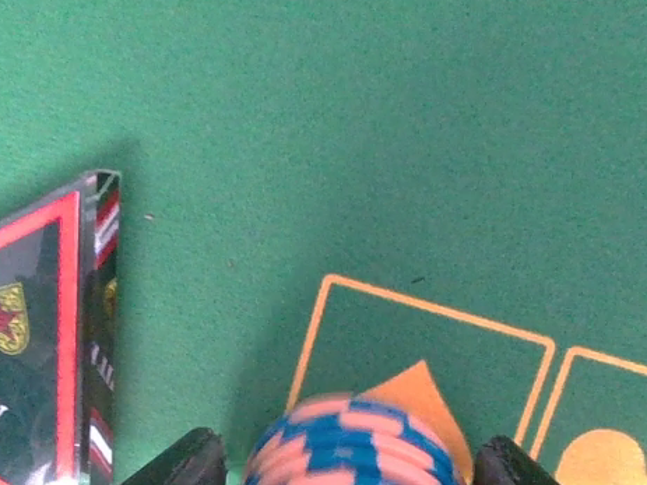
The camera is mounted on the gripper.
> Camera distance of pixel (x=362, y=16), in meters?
0.093 m from the camera.
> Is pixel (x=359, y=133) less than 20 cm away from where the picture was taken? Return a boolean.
True
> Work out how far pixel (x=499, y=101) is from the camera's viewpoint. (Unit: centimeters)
Estimated at 9.2 cm.
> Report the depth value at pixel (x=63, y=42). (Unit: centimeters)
9.8 cm or so.
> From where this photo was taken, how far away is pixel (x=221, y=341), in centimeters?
I'd say 10.0 cm.
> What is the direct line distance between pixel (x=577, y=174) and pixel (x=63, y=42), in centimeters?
It's about 9.1 cm.
